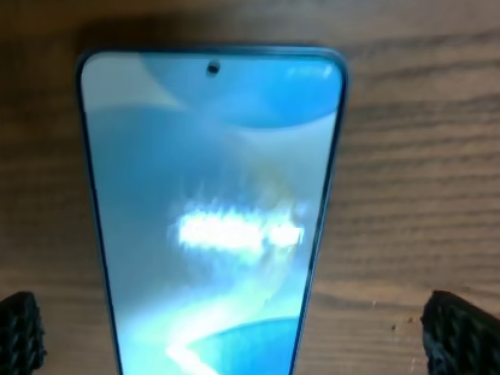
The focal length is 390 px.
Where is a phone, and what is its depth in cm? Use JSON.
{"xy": [212, 119], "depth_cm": 11.2}
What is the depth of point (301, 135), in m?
0.115
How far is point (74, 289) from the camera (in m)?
0.152
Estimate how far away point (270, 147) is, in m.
0.117
